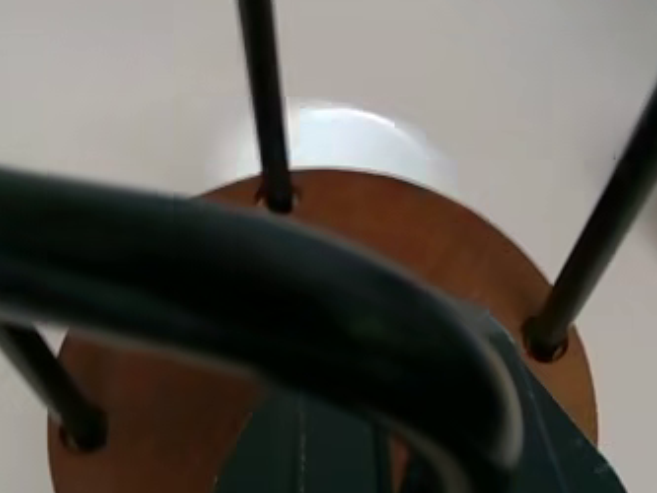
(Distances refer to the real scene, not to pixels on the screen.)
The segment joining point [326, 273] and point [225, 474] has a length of twenty-seven millimetres.
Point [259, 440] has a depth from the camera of seventy-one millimetres.
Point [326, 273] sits forty-nine millimetres from the camera.
